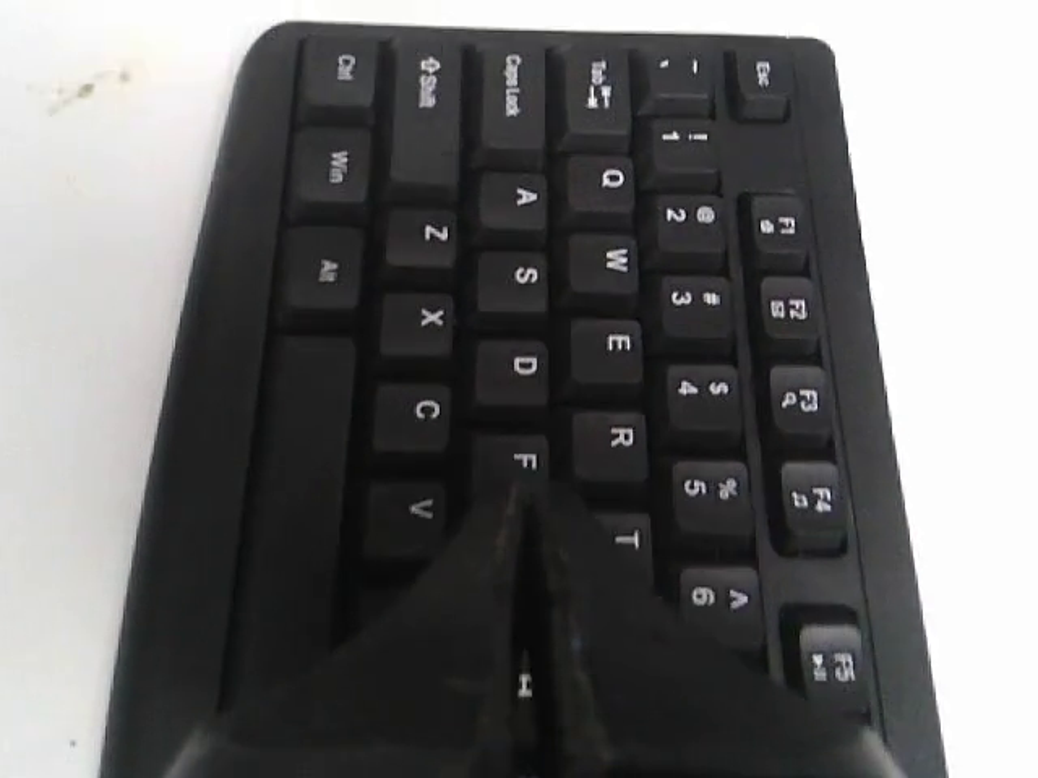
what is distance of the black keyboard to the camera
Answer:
Depth: 165 millimetres.
